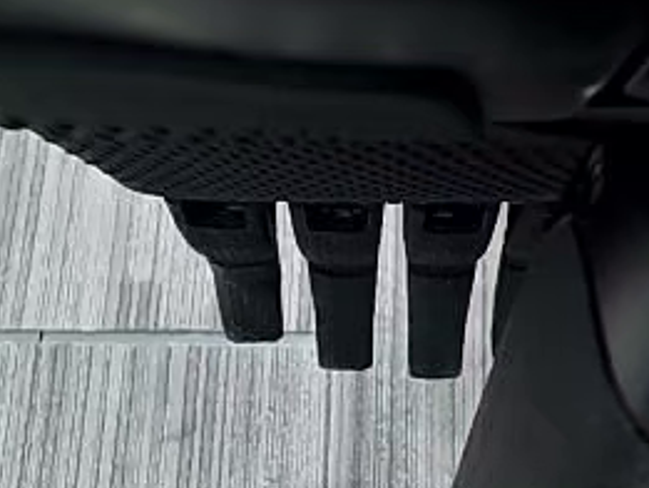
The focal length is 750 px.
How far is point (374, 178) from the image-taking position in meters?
0.086

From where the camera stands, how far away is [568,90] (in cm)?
6.1

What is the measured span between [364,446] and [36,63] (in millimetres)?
466

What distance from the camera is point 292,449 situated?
510mm

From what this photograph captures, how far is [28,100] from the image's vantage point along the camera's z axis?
70 mm

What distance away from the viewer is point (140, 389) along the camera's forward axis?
545 millimetres

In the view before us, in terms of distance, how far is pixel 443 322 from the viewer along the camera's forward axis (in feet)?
0.581

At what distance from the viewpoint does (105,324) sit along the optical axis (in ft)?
1.871

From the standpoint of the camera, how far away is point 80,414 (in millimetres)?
543

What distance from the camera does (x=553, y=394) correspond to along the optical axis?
0.208 feet

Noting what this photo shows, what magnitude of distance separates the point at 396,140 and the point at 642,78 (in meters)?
0.023

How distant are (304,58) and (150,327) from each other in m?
0.526

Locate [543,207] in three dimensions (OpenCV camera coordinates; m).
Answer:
(0.028, -0.005, 0.096)

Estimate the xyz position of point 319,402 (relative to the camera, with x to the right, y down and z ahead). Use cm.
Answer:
(-0.4, 11.1, 52.2)

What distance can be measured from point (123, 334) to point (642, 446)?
0.543m

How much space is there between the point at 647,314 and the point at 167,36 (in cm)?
4.2

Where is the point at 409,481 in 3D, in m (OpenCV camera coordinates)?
(0.056, 0.160, 0.486)

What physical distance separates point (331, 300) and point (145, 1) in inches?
4.35
